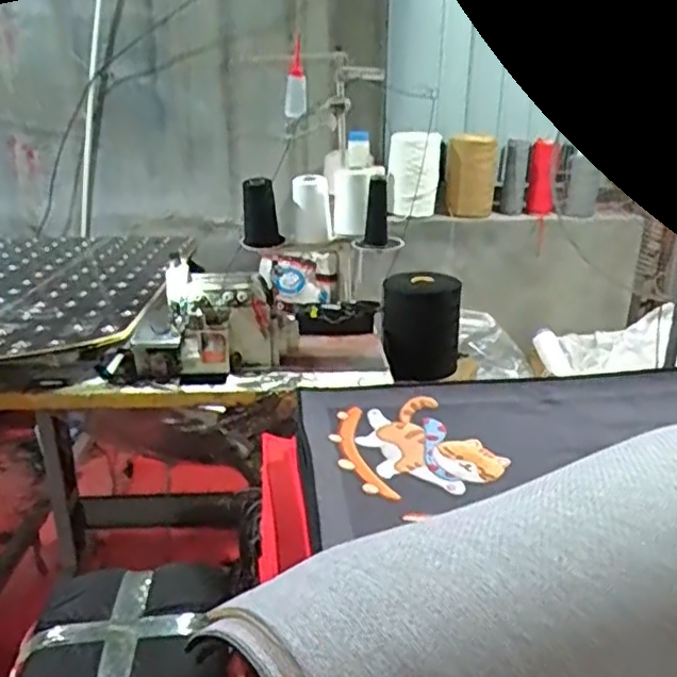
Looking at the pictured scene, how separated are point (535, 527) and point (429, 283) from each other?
57.11 inches

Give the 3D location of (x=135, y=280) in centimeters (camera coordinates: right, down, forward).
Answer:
(-59.4, -17.0, 201.7)

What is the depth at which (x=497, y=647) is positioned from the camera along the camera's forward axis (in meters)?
0.54

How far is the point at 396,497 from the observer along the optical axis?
1.00 meters

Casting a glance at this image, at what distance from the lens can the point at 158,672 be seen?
104.8 cm

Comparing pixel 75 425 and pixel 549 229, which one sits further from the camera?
pixel 549 229

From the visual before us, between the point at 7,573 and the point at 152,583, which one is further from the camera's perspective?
the point at 7,573

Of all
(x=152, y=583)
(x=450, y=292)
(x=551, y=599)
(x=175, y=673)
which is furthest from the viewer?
(x=450, y=292)

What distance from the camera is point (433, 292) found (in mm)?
2000

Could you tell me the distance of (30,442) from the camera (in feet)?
8.73

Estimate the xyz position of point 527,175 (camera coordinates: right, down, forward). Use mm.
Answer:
(730, -632, 2663)

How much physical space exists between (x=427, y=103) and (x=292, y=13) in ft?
2.05

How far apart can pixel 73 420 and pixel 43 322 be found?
75.8 centimetres

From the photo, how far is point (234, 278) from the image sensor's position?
159.5 cm

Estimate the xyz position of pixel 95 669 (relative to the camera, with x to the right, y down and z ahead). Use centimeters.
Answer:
(-37.7, 51.2, 106.7)

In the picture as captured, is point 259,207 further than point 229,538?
No

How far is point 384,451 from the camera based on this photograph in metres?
1.12

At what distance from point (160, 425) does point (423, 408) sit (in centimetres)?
72.6

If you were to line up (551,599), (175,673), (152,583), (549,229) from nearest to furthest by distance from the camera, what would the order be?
(551,599)
(175,673)
(152,583)
(549,229)

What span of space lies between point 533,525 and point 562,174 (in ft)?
7.16

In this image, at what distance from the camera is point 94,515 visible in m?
2.05

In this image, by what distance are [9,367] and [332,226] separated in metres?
0.84

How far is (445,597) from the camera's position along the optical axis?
1.872 feet
